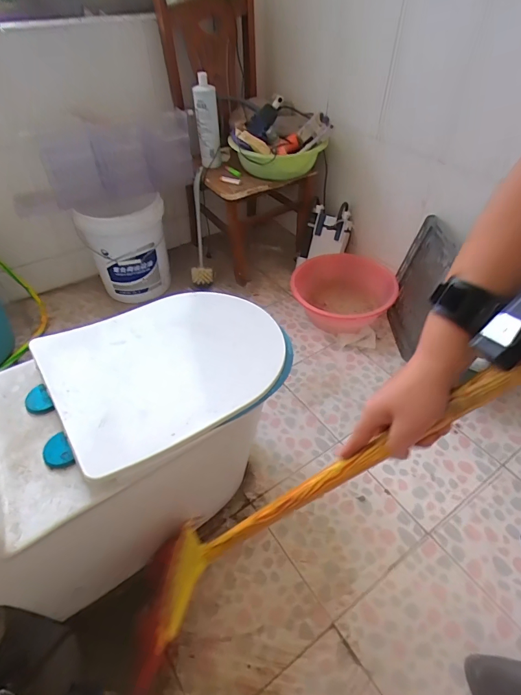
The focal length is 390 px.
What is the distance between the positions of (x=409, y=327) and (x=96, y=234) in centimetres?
112.5

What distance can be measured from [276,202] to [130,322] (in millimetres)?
1036

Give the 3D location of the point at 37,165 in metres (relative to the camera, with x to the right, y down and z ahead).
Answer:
(-0.730, -0.596, 1.264)

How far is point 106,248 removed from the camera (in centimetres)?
136.6

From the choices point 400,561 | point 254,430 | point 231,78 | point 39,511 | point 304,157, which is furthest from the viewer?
point 231,78

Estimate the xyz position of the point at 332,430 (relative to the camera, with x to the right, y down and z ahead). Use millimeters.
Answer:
(210, 240, 1122)

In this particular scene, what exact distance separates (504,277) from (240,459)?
0.854 meters

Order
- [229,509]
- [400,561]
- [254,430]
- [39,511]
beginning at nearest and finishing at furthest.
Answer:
1. [39,511]
2. [400,561]
3. [229,509]
4. [254,430]

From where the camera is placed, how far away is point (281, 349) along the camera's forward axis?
78.4 cm

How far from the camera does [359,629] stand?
0.792m

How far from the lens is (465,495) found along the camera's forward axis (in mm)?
987

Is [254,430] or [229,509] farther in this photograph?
[254,430]

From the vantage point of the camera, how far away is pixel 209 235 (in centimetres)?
182.6

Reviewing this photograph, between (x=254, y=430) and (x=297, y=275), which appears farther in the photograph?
(x=297, y=275)

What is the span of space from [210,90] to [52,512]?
1308mm

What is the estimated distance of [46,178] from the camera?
51.15 inches

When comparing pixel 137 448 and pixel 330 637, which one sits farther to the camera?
pixel 330 637

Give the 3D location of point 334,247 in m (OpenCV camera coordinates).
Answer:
(0.324, -0.438, 1.686)

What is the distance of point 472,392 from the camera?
34.5cm

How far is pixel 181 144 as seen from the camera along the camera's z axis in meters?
1.368

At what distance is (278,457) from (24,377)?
2.113 ft

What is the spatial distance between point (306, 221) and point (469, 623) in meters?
1.328

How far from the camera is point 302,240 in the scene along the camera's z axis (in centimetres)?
162.6
